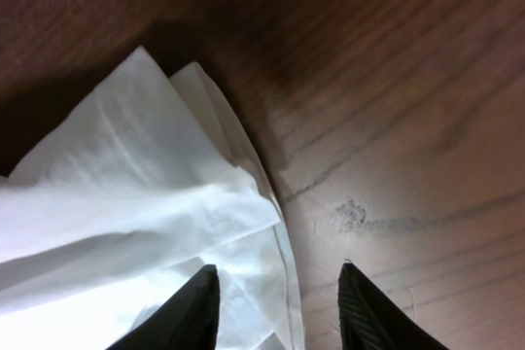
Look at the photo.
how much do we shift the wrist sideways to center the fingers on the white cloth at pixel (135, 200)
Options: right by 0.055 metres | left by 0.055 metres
left by 0.055 metres
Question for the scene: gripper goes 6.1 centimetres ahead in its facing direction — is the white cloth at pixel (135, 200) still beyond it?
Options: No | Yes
No
